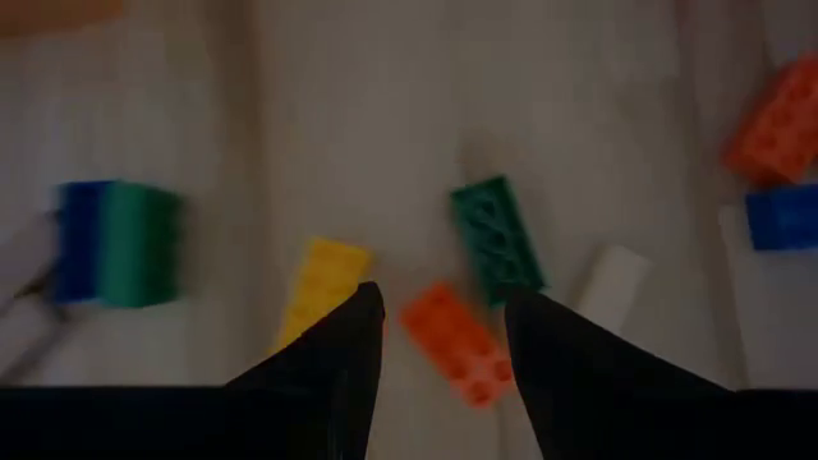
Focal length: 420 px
(1) Held up as a printed transparency and seen from its printed side, which side of the green brick at column 500, row 239 would the yellow brick at column 325, row 288 be on, left or right?
Solution: left
(2) If some code reports x(the yellow brick at column 325, row 288) > x(the green brick at column 500, row 239) for this photo, which way across the image, left or right, does its x-axis run?
Solution: left
